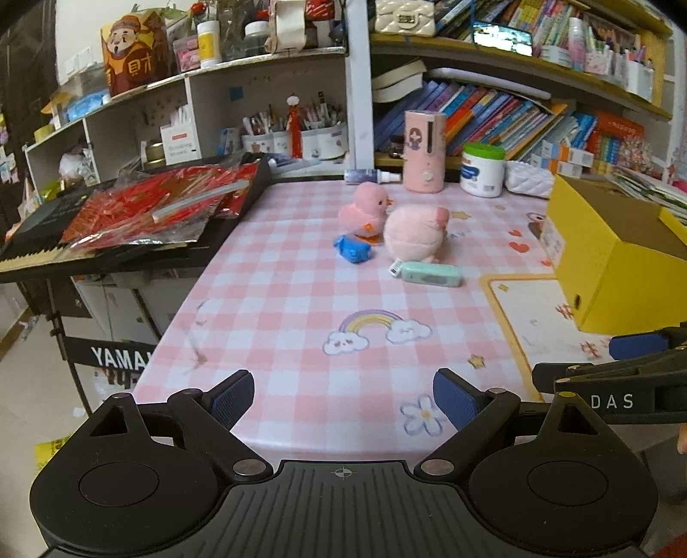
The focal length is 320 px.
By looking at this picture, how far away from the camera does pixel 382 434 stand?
0.230m

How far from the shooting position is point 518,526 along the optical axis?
0.039 metres

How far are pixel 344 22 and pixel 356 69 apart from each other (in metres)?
0.115

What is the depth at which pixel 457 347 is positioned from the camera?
0.970 ft

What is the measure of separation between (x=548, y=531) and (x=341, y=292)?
33.8 cm

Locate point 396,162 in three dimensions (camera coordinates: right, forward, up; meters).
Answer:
(0.115, 0.678, 0.303)

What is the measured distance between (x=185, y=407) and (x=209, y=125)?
880 millimetres

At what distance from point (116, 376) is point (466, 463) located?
47.69 inches

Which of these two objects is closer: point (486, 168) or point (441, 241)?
point (441, 241)

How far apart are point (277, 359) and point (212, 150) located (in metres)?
0.718

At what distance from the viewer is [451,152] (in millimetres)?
705

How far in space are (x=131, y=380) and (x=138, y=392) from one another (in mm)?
858

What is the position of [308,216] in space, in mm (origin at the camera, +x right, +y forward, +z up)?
(-63, 539, 137)

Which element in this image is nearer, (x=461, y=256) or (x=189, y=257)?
(x=461, y=256)

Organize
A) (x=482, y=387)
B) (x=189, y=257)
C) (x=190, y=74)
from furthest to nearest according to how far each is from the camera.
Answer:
(x=190, y=74) > (x=189, y=257) > (x=482, y=387)

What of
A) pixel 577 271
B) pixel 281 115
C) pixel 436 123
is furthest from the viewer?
pixel 281 115

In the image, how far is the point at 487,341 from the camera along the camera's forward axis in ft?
0.977

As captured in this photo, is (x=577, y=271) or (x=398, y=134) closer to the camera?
(x=577, y=271)

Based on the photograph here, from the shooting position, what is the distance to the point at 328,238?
472mm

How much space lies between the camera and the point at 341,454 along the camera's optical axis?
220 mm

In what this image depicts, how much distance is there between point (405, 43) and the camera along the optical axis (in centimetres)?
51.6

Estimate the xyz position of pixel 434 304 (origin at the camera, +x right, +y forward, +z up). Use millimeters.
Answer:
(99, 347, -8)

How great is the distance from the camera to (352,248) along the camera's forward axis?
1.330 feet
